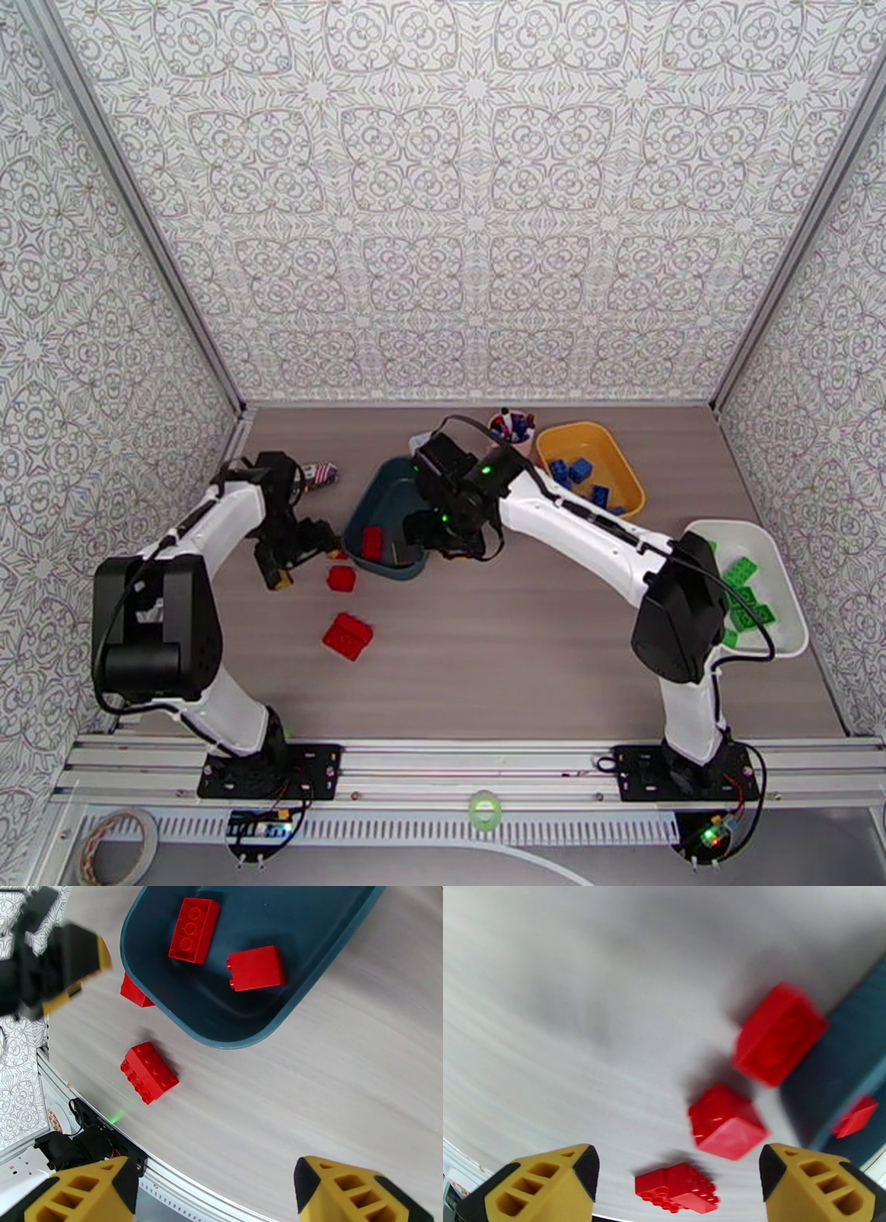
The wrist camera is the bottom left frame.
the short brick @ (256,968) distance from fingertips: 144mm
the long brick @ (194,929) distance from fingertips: 202mm
